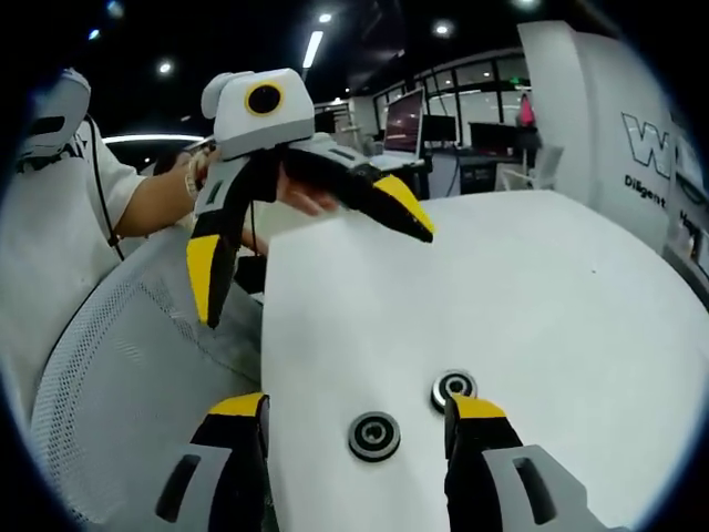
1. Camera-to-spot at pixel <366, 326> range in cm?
It's roughly 28.5 cm from the lens.
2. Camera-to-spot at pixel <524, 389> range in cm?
The depth is 17.4 cm.
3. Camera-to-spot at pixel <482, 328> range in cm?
Roughly 25.1 cm from the viewpoint.
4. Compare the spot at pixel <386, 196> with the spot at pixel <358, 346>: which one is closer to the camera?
The spot at pixel <386, 196> sits closer.
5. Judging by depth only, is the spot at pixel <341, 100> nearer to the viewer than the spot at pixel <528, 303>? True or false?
false
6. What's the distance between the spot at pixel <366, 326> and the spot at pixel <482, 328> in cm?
Somewhere around 14.4 cm.
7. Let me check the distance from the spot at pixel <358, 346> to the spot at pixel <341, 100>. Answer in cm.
Looks like 574.1 cm.
